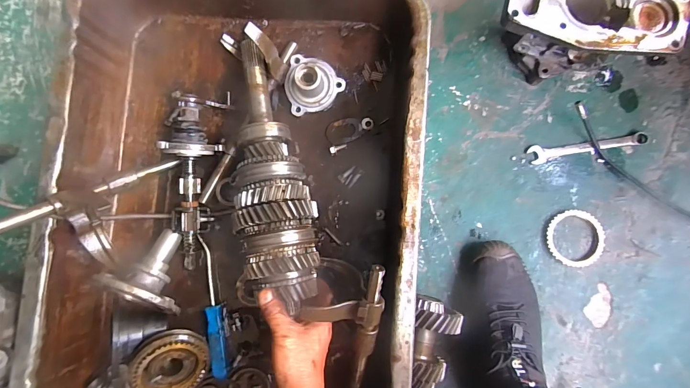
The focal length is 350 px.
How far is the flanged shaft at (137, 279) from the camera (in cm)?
45.8
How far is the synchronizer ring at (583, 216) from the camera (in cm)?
49.3
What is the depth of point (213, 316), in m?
0.472
